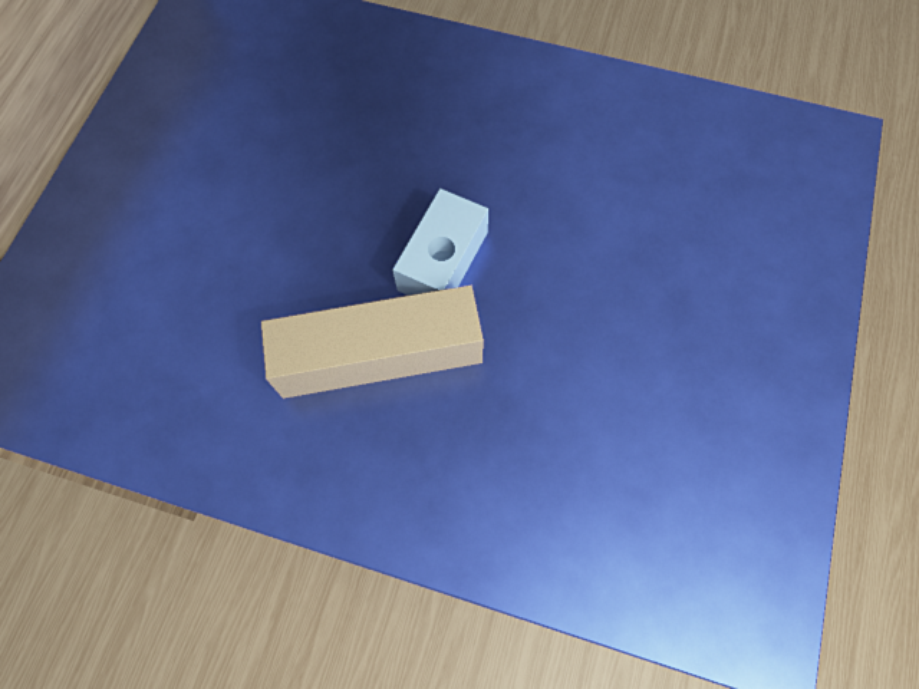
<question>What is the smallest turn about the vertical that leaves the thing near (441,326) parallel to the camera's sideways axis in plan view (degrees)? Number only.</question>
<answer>10</answer>
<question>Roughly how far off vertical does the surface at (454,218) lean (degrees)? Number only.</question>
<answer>90</answer>
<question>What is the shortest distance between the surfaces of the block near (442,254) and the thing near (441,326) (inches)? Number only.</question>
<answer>0.2</answer>
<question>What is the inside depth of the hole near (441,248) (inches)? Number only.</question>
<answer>1.3</answer>
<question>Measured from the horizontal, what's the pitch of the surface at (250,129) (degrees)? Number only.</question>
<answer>0</answer>
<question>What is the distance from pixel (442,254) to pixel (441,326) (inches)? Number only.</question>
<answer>4.7</answer>
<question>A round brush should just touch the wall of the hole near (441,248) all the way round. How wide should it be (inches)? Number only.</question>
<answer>1.2</answer>
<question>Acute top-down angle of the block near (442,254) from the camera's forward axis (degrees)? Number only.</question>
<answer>28</answer>
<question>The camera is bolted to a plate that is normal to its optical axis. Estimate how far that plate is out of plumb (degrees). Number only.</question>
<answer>69</answer>
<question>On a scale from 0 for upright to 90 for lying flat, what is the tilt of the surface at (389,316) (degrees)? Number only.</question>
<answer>90</answer>
